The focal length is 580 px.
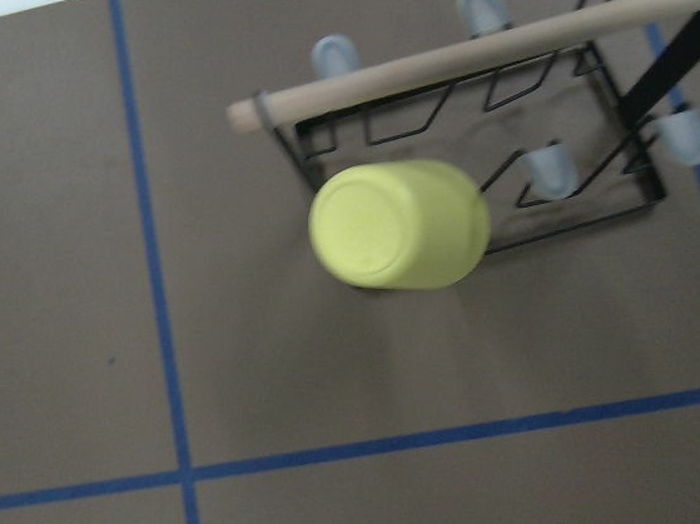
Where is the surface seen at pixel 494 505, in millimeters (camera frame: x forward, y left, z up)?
(397, -97, -165)

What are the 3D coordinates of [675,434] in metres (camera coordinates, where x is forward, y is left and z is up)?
(0.392, -0.216, -0.115)

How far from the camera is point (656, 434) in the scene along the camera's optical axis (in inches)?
15.49

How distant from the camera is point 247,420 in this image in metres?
0.42

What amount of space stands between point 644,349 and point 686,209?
0.339 feet

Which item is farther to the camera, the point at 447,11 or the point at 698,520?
the point at 447,11

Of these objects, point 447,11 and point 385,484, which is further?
point 447,11

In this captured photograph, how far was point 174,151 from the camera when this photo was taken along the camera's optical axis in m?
0.45

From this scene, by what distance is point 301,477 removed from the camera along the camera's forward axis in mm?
410

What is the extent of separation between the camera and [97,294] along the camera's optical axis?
44.2 centimetres

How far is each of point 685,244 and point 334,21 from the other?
306 millimetres

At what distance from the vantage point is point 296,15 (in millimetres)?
461

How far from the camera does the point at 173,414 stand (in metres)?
0.42

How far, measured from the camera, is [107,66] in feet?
1.54

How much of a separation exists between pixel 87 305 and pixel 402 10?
33.5cm

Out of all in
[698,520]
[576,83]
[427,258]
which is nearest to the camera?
[427,258]

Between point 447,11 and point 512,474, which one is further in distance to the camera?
point 447,11

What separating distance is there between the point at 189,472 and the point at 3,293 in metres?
0.20

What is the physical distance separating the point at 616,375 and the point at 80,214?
0.41 m

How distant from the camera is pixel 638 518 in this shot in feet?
1.27

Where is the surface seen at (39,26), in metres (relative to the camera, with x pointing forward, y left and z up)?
(0.481, 0.262, 0.199)

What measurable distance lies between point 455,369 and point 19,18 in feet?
1.51

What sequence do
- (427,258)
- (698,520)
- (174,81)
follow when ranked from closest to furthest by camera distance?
(427,258) → (698,520) → (174,81)
